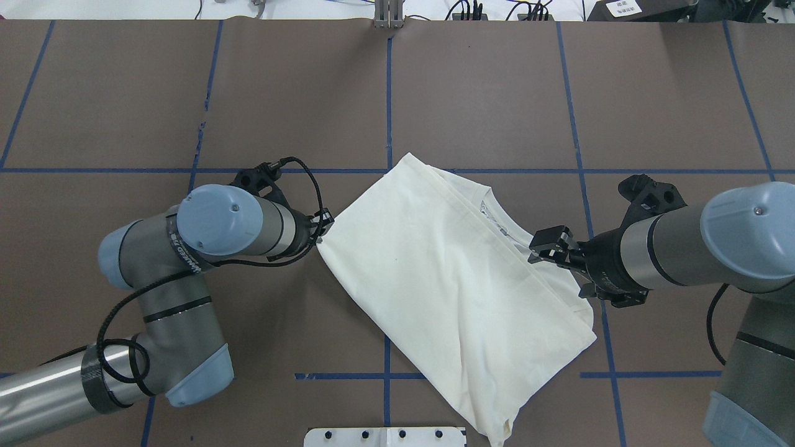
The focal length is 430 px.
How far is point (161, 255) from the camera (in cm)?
48.2
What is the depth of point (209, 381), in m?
0.489
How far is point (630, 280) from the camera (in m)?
0.478
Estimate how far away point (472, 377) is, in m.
0.728
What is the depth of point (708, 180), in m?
0.899
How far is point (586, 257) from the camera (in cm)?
52.0
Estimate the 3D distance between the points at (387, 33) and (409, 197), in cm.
42.7
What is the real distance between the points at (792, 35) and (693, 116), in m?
0.370
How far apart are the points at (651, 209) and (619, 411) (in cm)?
42.5
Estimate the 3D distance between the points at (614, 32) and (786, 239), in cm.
87.5
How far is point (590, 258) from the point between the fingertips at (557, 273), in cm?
13.3
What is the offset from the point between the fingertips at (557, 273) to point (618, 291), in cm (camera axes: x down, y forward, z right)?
0.5, -13.7, 2.0
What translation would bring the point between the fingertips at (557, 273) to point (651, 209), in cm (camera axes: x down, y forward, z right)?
-8.9, -14.1, 5.7
